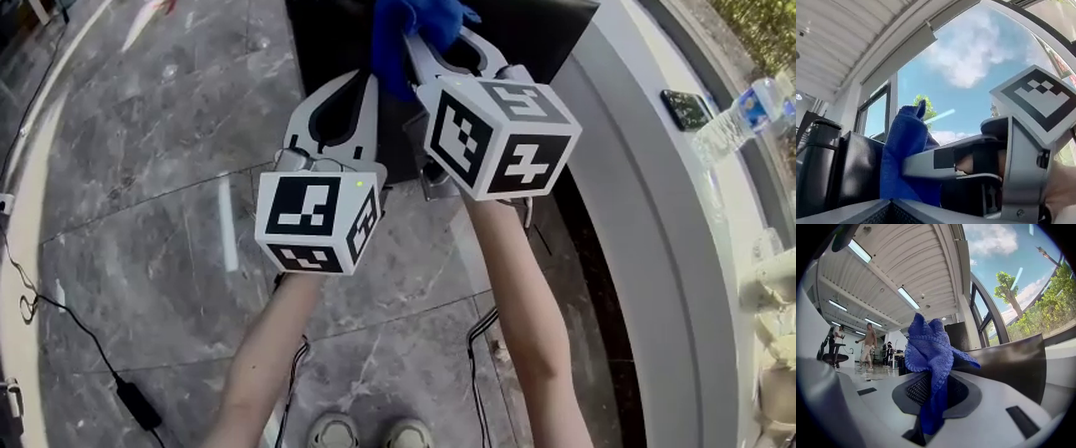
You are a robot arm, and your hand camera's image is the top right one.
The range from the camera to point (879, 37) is 2.0 metres.
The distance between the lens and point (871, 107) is 2.0 metres.
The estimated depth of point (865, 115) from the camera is 1.9 metres.
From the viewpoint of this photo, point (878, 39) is 2.0 metres away.
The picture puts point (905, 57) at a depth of 1.7 metres.
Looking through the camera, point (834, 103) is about 2.6 metres away.
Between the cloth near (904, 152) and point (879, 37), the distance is 2.5 metres.
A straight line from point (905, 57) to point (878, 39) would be 0.8 metres long.
